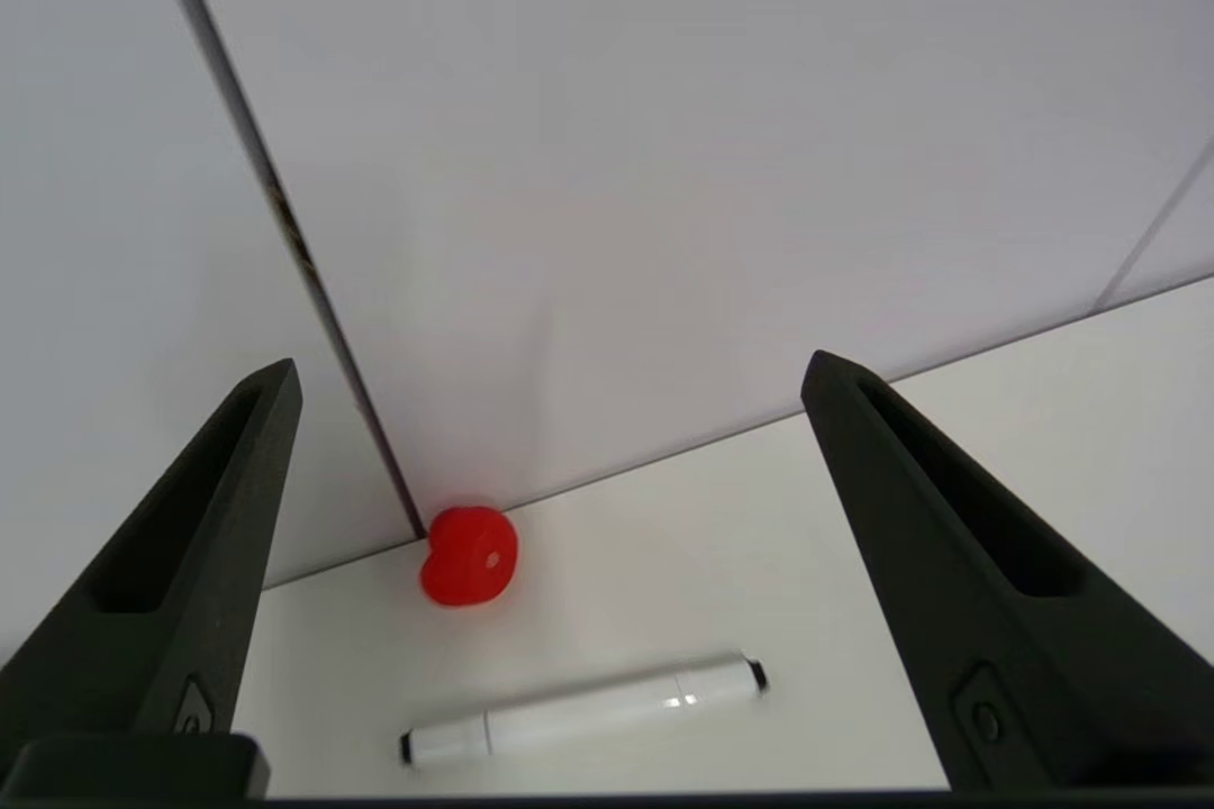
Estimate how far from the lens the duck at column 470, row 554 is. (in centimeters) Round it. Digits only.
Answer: 34
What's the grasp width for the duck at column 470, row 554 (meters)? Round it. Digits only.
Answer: 0.04
